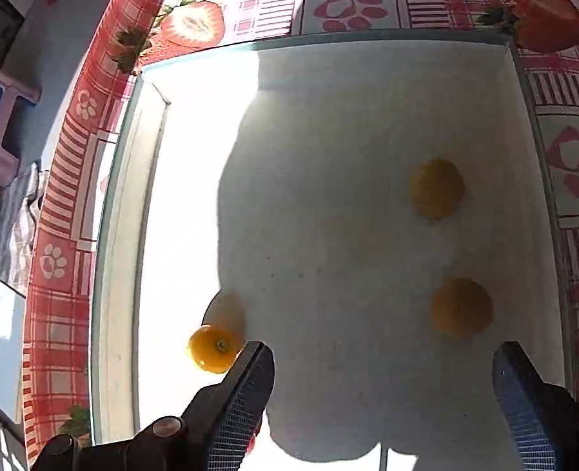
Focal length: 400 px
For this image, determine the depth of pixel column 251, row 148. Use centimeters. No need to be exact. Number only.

21

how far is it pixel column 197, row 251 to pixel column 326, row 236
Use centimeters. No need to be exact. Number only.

7

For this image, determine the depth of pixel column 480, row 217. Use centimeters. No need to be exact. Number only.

17

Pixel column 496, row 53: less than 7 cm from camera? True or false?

false

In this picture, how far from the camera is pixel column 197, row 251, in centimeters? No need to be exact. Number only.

21

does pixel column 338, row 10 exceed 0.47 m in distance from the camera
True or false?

false

